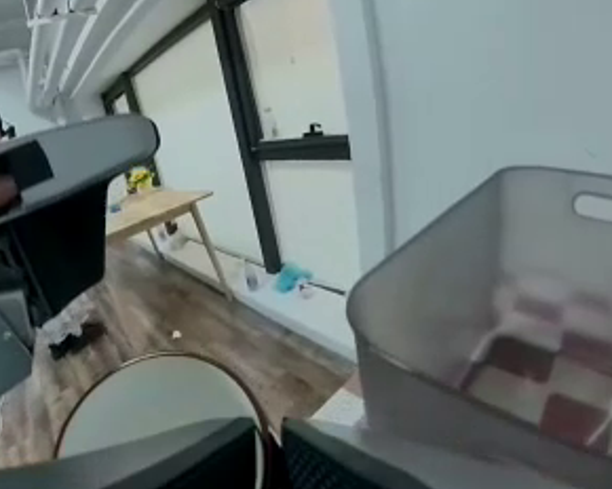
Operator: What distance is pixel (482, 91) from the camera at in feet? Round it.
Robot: 2 feet
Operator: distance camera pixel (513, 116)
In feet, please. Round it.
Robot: 2 feet
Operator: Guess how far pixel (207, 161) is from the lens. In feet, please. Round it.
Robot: 7 feet
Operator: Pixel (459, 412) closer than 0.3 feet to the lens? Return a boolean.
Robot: false
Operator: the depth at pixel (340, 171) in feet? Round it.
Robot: 5 feet
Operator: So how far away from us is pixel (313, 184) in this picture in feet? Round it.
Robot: 5 feet
